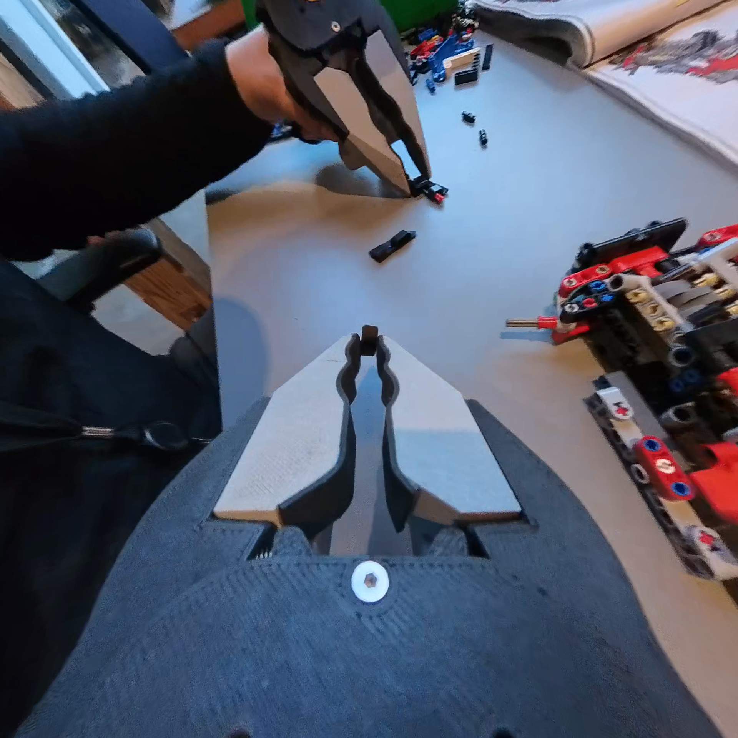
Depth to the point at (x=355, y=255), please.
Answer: 25.0 cm.
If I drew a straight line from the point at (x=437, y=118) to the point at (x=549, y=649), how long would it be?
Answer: 39.5 cm.
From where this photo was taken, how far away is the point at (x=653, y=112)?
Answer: 22.6 cm.
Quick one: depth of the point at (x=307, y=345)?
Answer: 21.9 cm.
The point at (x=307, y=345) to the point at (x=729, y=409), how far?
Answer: 20.6 cm.
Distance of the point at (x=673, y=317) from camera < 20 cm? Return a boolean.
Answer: True
